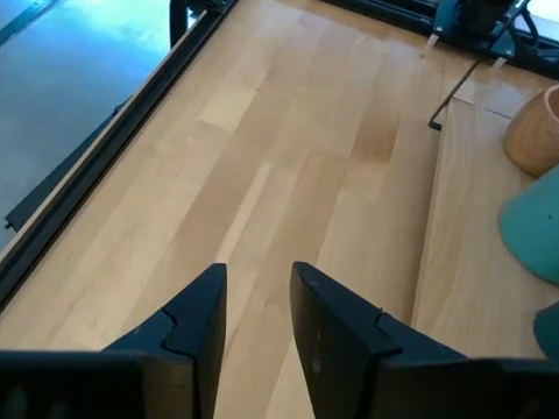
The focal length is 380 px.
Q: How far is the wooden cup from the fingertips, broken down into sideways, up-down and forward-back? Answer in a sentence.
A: Seen from the gripper's frame, the fingertips reach the wooden cup by moving 31.5 cm right, 1.6 cm up and 28.4 cm forward.
